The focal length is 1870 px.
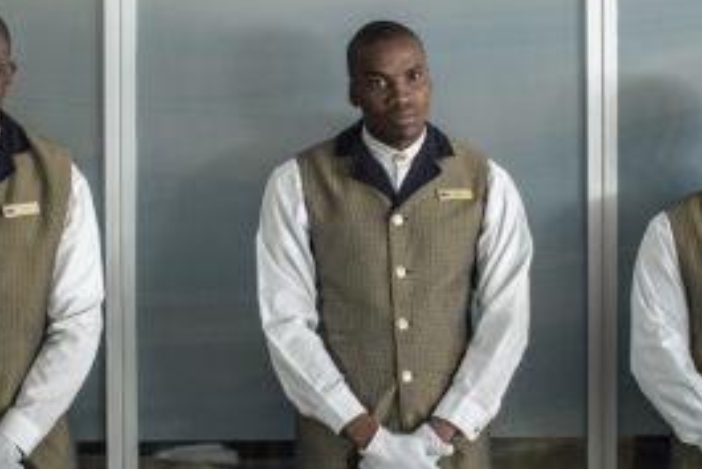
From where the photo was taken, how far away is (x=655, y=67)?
425cm

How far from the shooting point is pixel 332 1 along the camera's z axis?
13.8 feet

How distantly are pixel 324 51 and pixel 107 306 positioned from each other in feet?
2.45

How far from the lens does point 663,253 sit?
12.8ft

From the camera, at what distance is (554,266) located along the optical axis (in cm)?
424

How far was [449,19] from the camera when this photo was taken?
4.22 metres

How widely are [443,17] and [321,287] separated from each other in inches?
29.4

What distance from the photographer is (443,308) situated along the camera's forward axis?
3.82 m

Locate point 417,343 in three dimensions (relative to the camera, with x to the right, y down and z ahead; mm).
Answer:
(134, 219, 3787)

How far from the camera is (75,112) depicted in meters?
4.18

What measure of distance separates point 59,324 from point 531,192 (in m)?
1.14

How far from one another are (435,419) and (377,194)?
47 centimetres

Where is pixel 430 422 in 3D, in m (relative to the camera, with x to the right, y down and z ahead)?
(0.16, 0.38, 3.77)

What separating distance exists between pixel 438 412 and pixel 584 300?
64 cm

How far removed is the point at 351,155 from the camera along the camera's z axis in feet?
12.8

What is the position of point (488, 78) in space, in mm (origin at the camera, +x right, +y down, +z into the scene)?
(312, -353, 4217)

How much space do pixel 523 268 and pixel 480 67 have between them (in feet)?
1.86

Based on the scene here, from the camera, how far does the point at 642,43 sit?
167 inches
